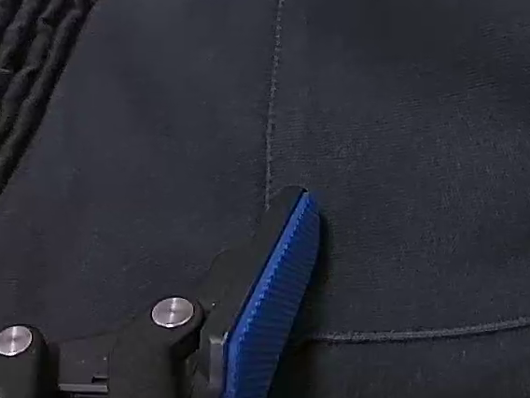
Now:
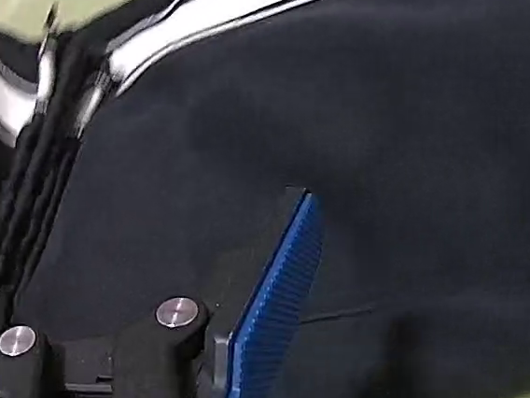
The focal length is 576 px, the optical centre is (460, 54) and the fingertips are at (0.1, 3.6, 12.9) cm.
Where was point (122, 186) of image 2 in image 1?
[163, 62]
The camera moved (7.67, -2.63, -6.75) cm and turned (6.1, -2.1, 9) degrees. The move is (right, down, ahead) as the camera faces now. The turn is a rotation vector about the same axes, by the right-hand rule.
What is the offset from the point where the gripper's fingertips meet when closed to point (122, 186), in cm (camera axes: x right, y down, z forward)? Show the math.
In image 1: (163, 62)
Lens distortion: too large to triangulate
Estimated depth ≈ 21.7 cm
Right of the camera ≈ -14.8 cm
Down from the camera ≈ 5.8 cm
From the fingertips = (right, down, depth) - fingertips = (-14.8, 5.8, 21.7) - (0.1, 3.6, 12.9) = (-14.9, 2.2, 8.8) cm
Between the fingers? no
